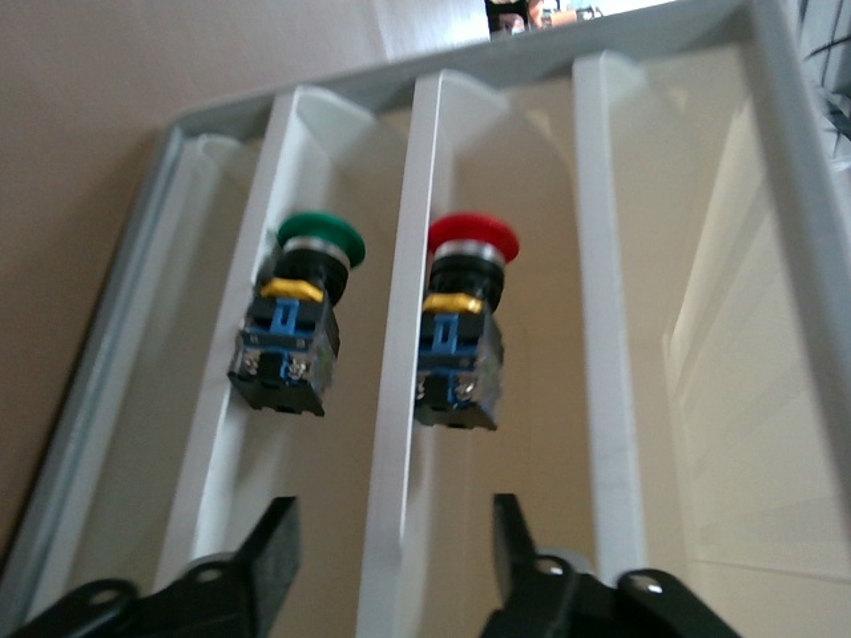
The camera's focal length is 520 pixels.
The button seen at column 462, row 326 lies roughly 2.7in from the fingertips.
